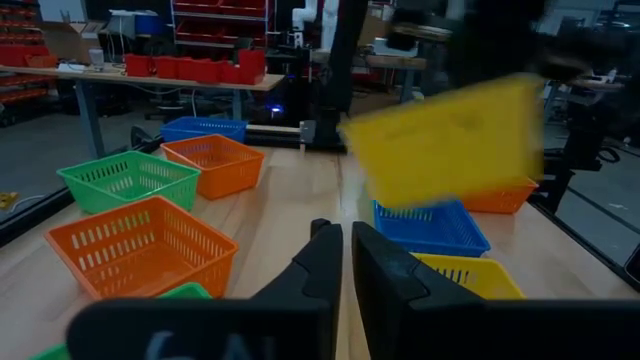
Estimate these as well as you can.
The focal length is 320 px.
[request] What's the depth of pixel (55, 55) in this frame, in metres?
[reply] 2.404 m
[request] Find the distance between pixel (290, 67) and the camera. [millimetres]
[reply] 2584 mm
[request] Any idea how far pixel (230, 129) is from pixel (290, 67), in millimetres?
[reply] 2003 mm
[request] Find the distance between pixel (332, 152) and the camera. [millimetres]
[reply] 762 mm
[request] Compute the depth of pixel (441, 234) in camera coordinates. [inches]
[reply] 17.9 in
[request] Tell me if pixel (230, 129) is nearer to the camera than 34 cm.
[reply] no
